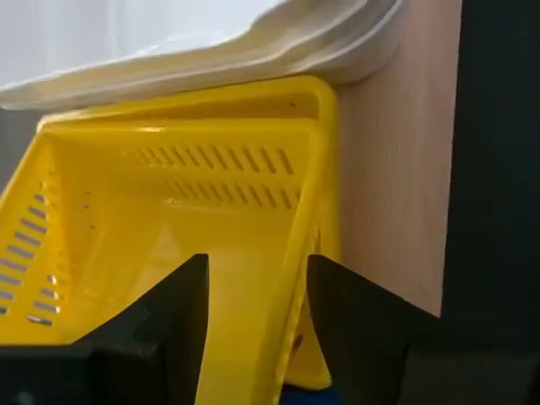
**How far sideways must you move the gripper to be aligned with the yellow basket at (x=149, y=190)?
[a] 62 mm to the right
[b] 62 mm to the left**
b

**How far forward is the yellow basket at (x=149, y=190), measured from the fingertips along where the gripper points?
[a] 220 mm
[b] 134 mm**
b

